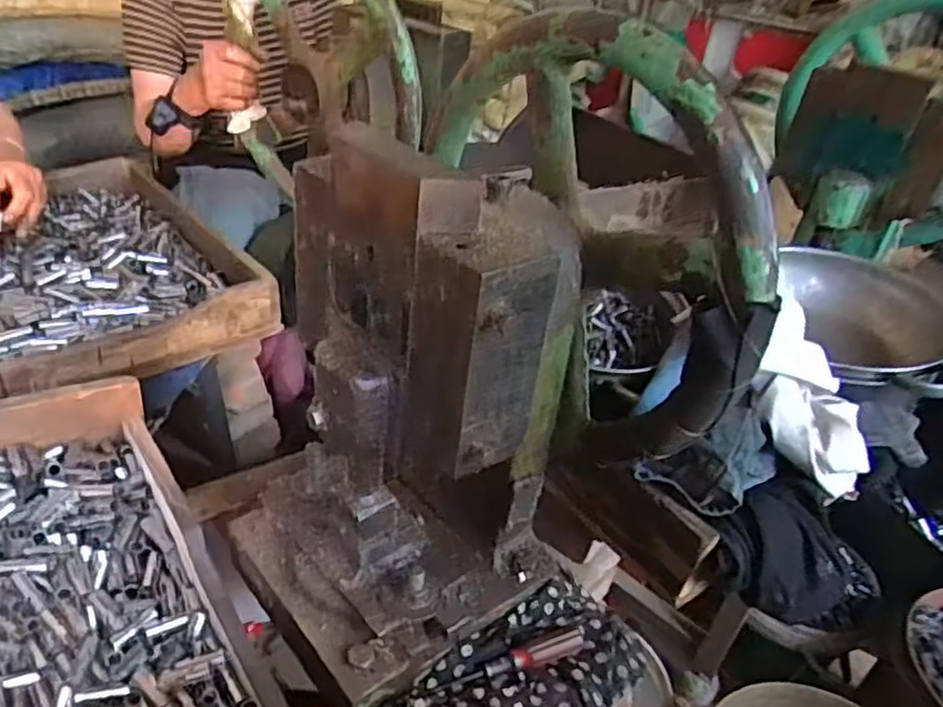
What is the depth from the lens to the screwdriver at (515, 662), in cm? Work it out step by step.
Opposite edges: (442, 689), (585, 634)
Actual size across the line of sight ≈ 12.1 cm
Apparent size = √((585 − 442)² + (689 − 634)²) = 153 px
Focal length ≈ 700 px
Depth = focal length × actual size ÷ apparent size = 700 × 12.1 ÷ 153 = 55.4 cm
